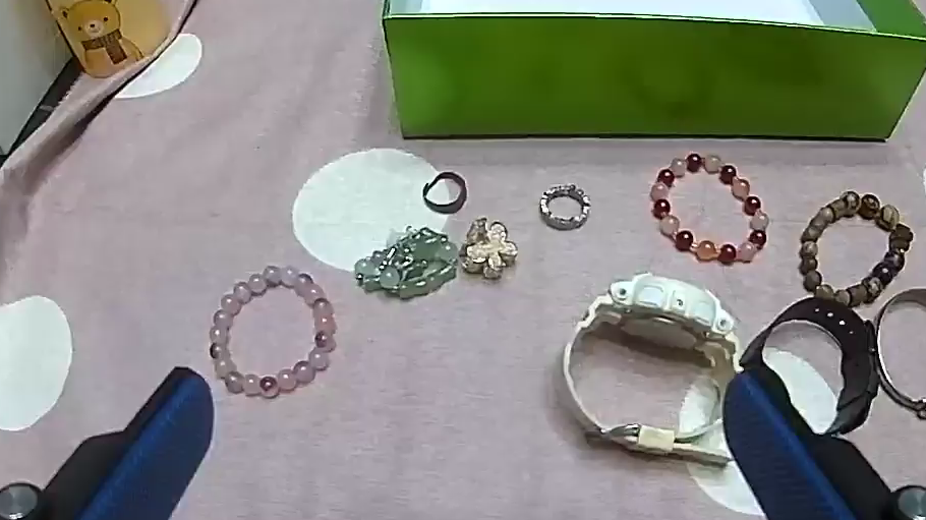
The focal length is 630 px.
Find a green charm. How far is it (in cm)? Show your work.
Location: (422, 257)
Edges: (374, 290), (449, 240)
Size in pixels = √((449 − 374)² + (290 − 240)²) = 90 px
Real size ≈ 3.8 cm
Depth = focal length × real size / size in pixels = 630 × 3.8 / 90 = 26.6 cm
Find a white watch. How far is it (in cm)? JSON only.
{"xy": [654, 308], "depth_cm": 20.4}
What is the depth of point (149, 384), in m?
0.229
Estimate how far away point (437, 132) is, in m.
0.305
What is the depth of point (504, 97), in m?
0.285
